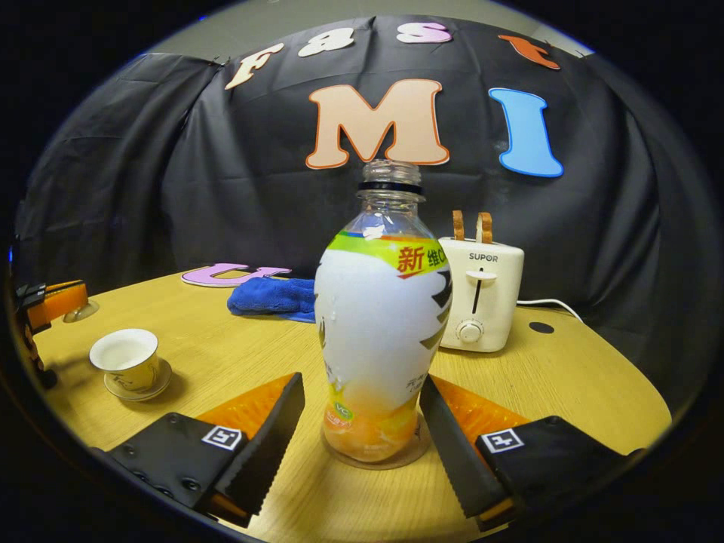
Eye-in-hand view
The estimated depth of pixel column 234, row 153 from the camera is 74.5 centimeters.
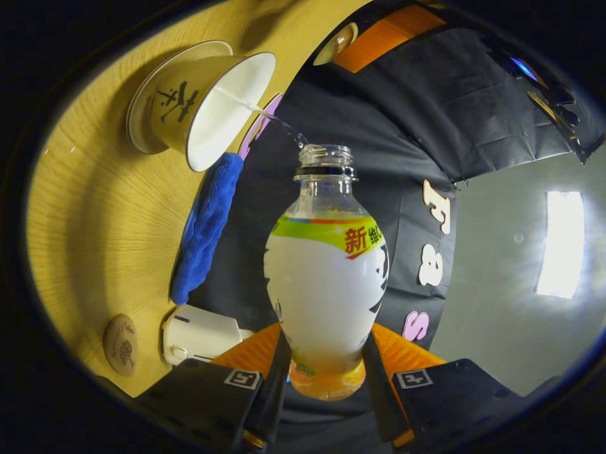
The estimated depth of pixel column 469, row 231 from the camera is 145.9 centimeters.
